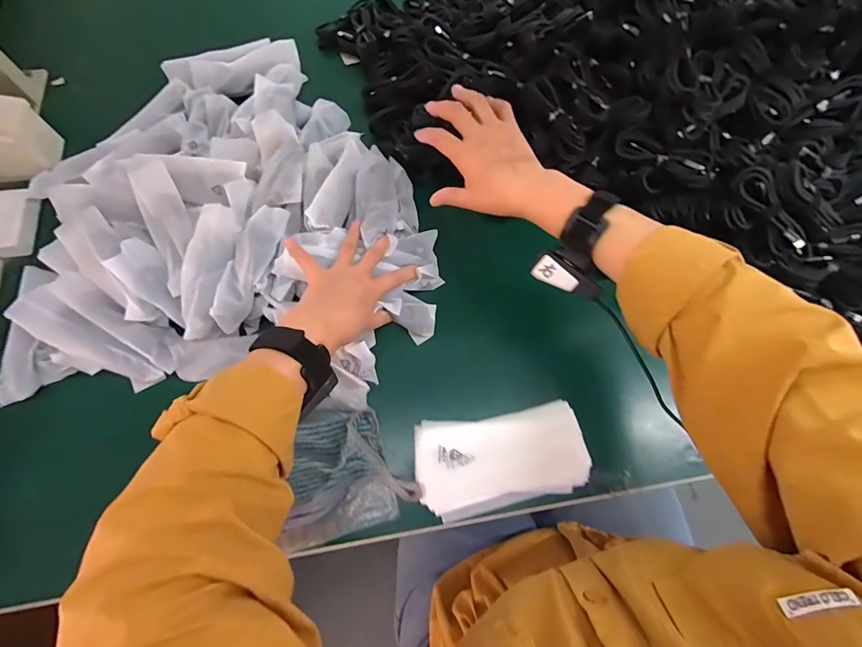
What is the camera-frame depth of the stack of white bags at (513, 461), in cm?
42.3
